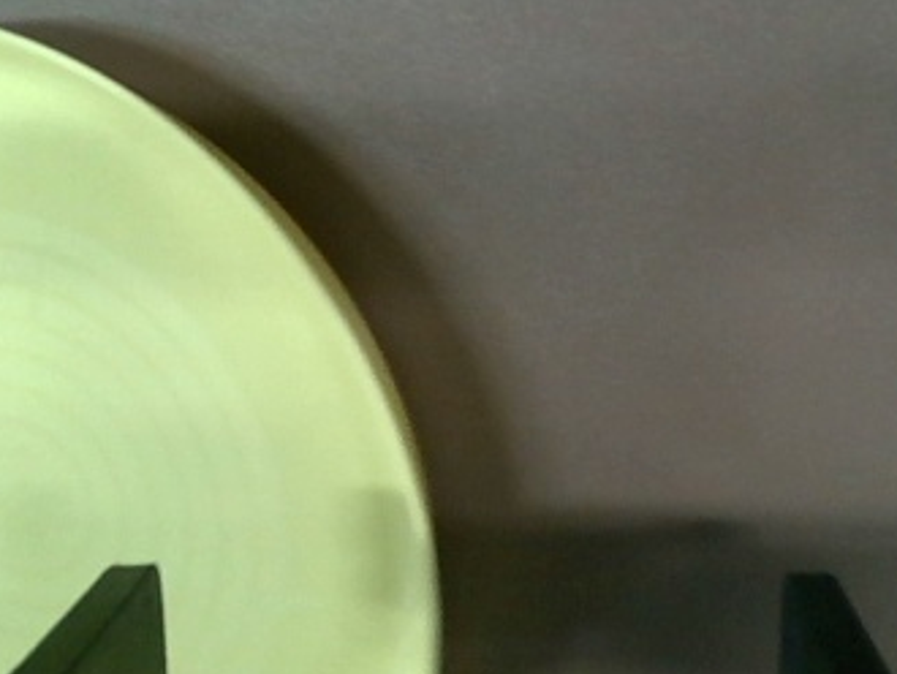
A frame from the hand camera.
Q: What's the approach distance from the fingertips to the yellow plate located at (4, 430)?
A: about 1.1 inches
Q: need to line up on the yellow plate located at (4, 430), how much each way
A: left: 3.5 inches; up: 0.7 inches
